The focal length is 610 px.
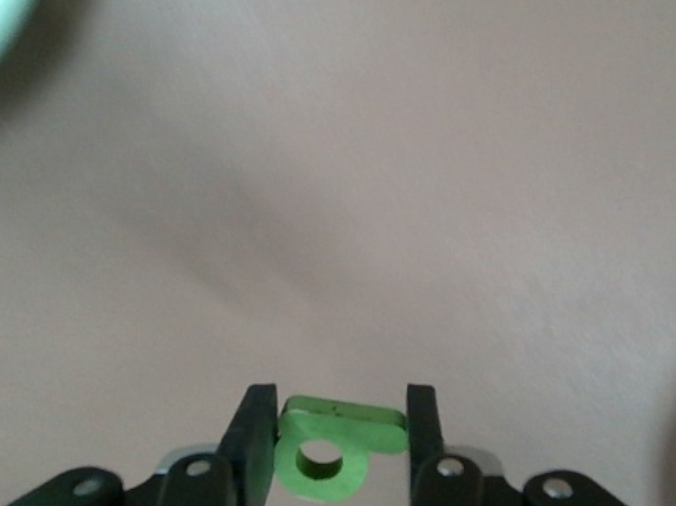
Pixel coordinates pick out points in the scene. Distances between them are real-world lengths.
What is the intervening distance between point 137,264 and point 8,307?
56 mm

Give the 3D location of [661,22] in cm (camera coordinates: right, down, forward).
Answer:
(12.8, -9.1, 22.7)

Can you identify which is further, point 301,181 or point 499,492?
point 301,181

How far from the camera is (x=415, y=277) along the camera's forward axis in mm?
246

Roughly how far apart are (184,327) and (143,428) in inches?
1.81

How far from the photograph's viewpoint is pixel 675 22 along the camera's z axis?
0.744ft

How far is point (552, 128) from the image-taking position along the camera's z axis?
23.5 cm

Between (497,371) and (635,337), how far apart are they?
0.059 metres

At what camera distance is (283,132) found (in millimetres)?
240

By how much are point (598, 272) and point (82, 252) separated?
20.8cm

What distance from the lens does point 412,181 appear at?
0.241m

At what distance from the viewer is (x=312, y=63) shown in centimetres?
23.6

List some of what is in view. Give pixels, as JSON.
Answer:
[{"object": "green q-like lowercase letter", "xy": [327, 462]}]

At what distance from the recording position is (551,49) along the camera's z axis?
0.757 feet

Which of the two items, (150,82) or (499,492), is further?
(150,82)

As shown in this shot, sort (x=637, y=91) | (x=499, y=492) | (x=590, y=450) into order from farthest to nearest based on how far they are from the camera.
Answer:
(x=590, y=450) > (x=637, y=91) > (x=499, y=492)

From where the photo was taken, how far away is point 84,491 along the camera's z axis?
11.3cm

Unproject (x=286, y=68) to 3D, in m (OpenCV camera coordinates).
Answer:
(-0.020, -0.073, 0.237)
